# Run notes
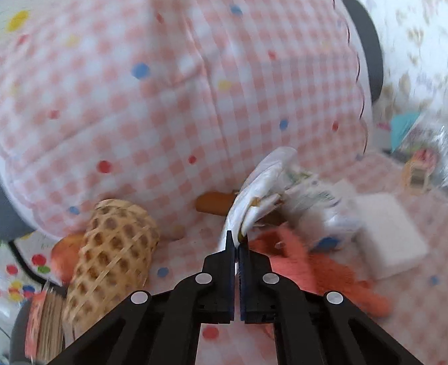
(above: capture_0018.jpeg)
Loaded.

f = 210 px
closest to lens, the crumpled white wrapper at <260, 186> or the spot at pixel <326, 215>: The crumpled white wrapper at <260, 186>
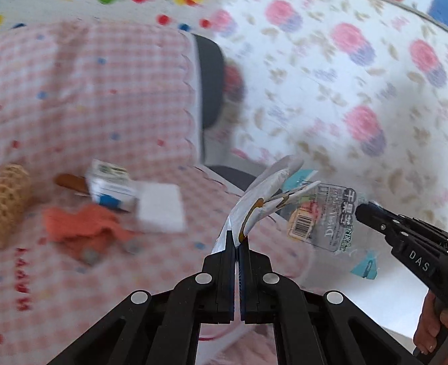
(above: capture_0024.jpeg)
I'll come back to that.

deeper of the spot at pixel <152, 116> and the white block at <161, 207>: The spot at pixel <152, 116>
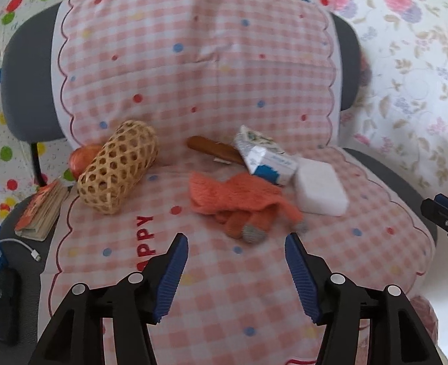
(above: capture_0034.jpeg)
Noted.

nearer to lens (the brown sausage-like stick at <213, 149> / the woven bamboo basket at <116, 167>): The woven bamboo basket
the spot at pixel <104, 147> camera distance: 258 mm
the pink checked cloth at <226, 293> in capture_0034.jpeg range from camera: 166 mm
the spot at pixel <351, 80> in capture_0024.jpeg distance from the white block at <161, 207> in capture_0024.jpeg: 599 mm
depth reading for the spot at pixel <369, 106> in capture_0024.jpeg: 458 mm
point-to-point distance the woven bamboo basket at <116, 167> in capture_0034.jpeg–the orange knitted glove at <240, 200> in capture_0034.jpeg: 159 mm
